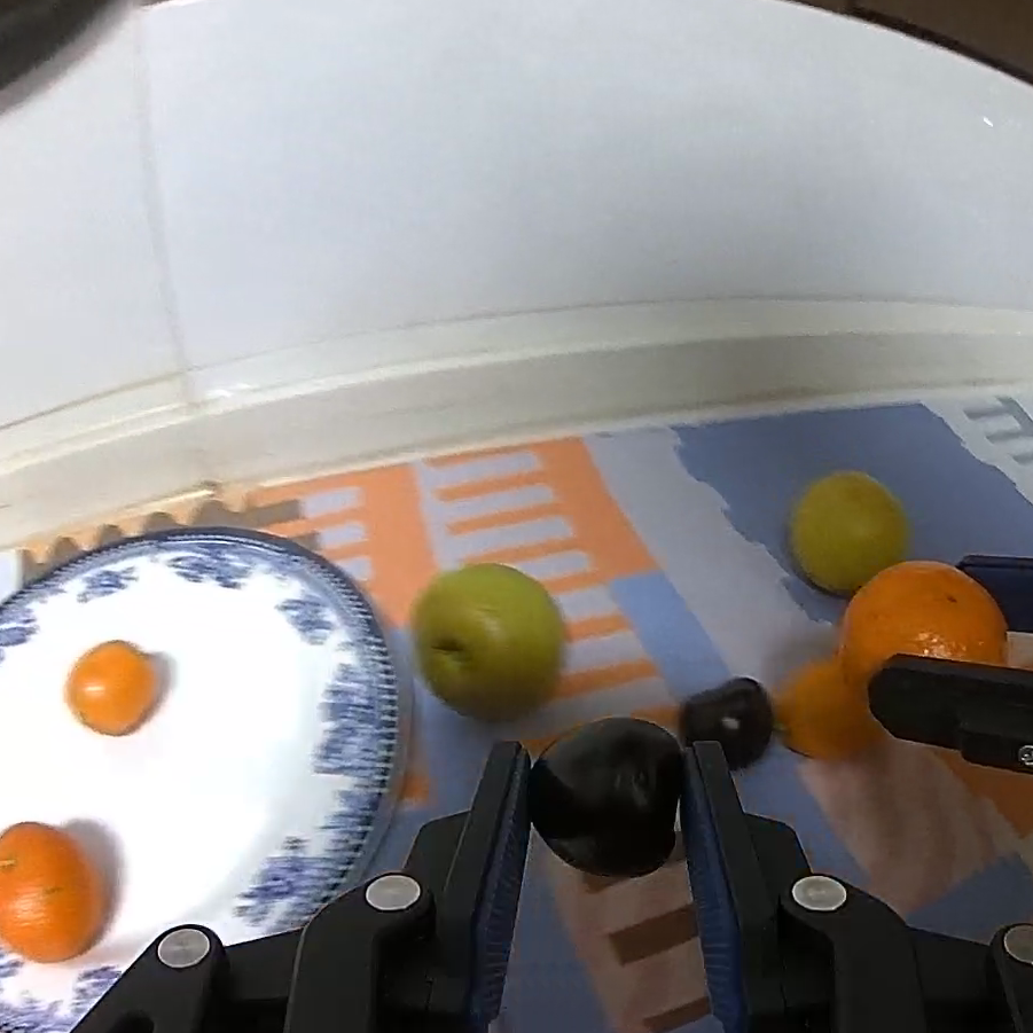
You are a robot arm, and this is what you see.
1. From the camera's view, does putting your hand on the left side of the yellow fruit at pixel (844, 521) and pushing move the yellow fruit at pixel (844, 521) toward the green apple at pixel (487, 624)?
no
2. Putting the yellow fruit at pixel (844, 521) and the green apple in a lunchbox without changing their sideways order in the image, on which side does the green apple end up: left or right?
left
